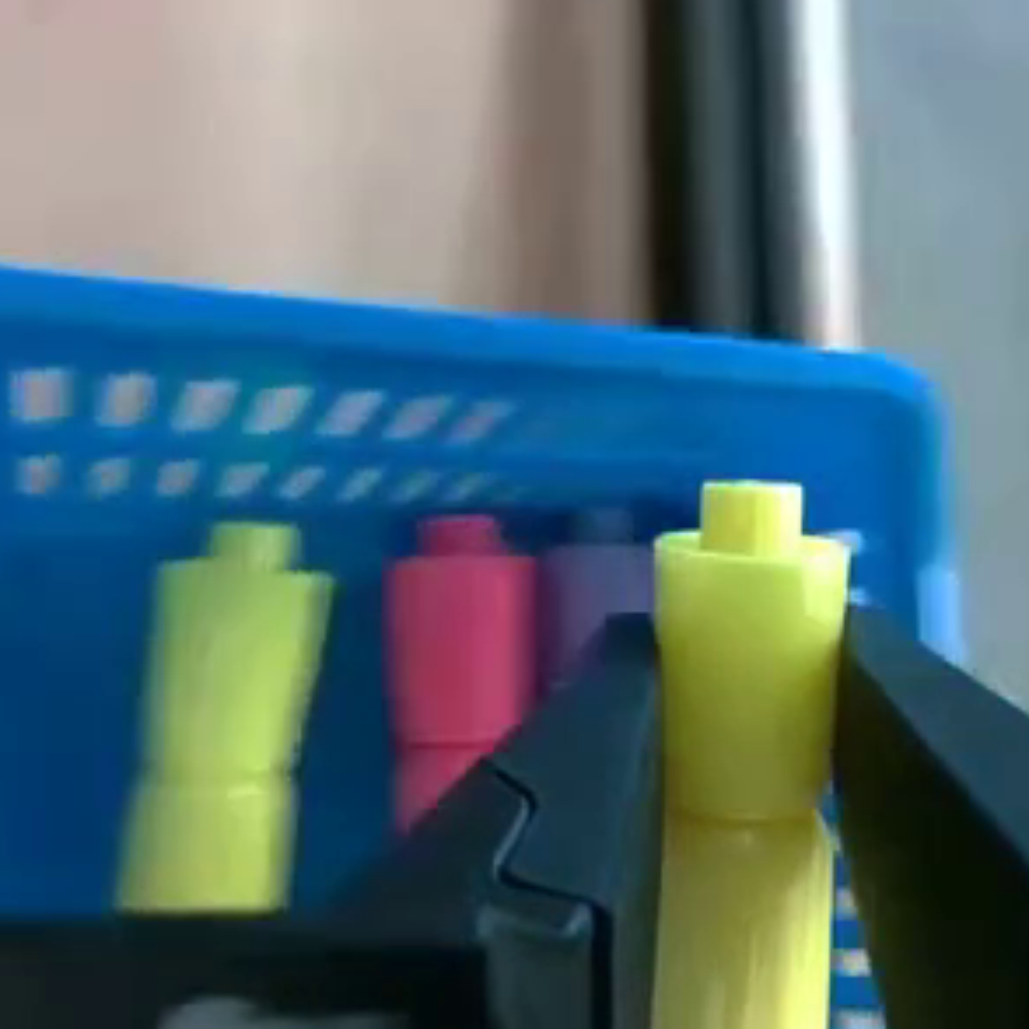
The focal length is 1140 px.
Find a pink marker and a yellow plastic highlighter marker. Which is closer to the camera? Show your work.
Pink marker: pixel (463, 586), depth ≈ 14.3 cm
Yellow plastic highlighter marker: pixel (236, 638), depth ≈ 11.4 cm
Depths: 11.4 < 14.3
Answer: yellow plastic highlighter marker
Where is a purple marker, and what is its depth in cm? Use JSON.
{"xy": [596, 575], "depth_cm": 15.0}
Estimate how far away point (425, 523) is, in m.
0.143
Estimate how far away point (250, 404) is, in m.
0.110
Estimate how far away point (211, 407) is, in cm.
11.1
